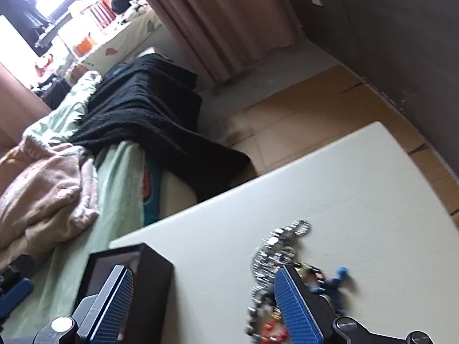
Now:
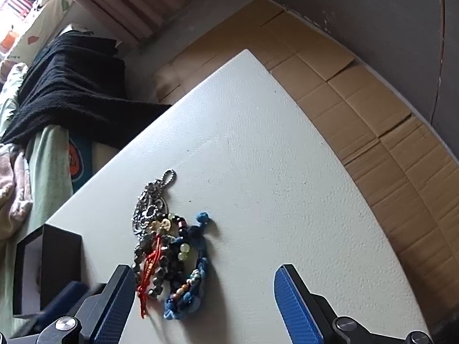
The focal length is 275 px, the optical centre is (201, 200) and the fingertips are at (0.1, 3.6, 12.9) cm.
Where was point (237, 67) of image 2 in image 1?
[370, 136]
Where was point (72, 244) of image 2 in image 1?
[164, 271]
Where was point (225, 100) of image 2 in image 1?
[361, 166]
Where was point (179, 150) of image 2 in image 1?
[312, 203]
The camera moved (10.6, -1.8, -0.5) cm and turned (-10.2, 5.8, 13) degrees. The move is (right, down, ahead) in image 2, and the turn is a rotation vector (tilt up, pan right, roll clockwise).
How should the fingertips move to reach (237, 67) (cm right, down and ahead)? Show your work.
Same point in image 1: (370, 136)
Lens distortion: too large to triangulate
Estimated depth ≈ 27.0 cm
Right of the camera ≈ 3.8 cm
Down from the camera ≈ -14.4 cm
From the fingertips = (right, down, depth) - fingertips = (3.8, -14.4, 27.0) - (0.1, 3.6, 12.9) = (3.7, -18.0, 14.1) cm
Between the fingers? no
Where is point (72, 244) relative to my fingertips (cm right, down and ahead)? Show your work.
Same point in image 1: (164, 271)
Lens distortion: too large to triangulate
Estimated depth ≈ 32.7 cm
Right of the camera ≈ -16.8 cm
Down from the camera ≈ 5.7 cm
From the fingertips = (right, down, depth) - fingertips = (-16.8, 5.7, 32.7) - (0.1, 3.6, 12.9) = (-16.9, 2.1, 19.8) cm
Between the fingers? no
